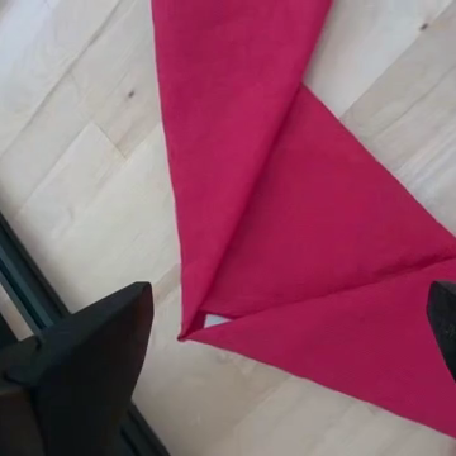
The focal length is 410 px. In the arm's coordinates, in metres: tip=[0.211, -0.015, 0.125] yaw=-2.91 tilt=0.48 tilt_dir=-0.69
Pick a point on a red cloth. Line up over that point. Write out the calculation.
Red cloth: at (317, 251)
Spot straight below the gripper: (345, 271)
Error right in the picture ~ -0.017 m
Error up in the picture ~ 0.011 m
Picture right, in the arm's axes = (cos(yaw), sin(yaw)) = (cos(-2.91), sin(-2.91)) = (-0.973, -0.230)
Picture up, in the arm's axes = (-sin(yaw), cos(yaw)) = (0.230, -0.973)
Move = error right * picture right + error up * picture up = -0.017 * (-0.973, -0.230) + 0.011 * (0.230, -0.973) = (0.019, -0.007) m
New position = tip + move = (0.211, -0.015) + (0.019, -0.007) = (0.230, -0.022) m
Length of the move = sqrt(0.019**2 + (-0.007)**2) = 0.02025 m
Lined up before moving (within 0.02 m)? 0.02025 >= 0.02, so no
